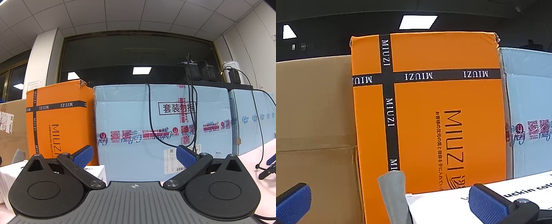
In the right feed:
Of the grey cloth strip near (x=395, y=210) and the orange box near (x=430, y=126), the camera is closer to the grey cloth strip.
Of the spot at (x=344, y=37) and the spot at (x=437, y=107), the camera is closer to the spot at (x=437, y=107).
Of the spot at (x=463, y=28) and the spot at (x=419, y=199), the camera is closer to the spot at (x=419, y=199).
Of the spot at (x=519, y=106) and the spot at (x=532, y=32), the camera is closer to the spot at (x=519, y=106).
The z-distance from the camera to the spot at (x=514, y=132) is 36.2 centimeters.
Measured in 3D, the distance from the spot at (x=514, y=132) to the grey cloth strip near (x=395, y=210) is 23.7 centimeters.
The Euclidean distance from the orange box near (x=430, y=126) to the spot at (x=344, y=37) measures 319.2 centimeters.
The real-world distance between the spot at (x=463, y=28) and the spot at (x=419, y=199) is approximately 373.0 centimeters.
